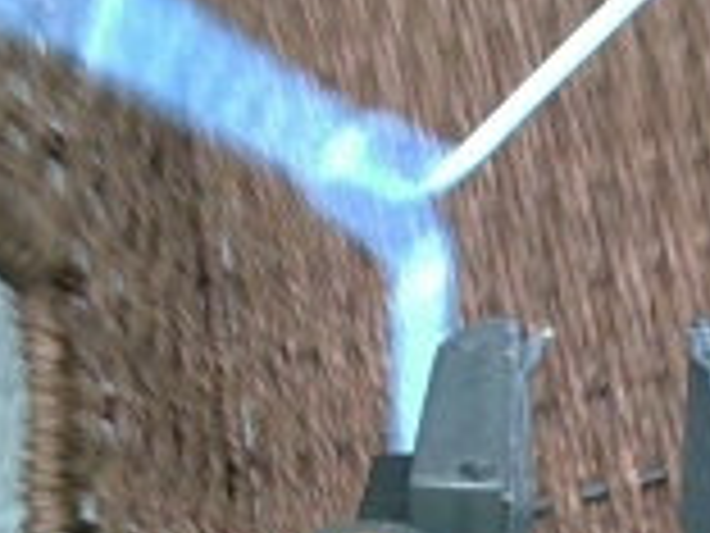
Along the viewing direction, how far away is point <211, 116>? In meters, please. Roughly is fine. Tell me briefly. Along the camera's viewing axis, point <211, 116> is 0.27 meters out.
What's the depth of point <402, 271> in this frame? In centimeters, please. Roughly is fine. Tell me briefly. Point <402, 271> lies at roughly 24 centimeters from the camera.
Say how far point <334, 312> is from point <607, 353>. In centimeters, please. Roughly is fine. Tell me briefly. Measured point to point, point <334, 312> and point <607, 353> are 7 centimeters apart.
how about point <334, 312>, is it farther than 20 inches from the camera no
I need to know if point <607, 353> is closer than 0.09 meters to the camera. no
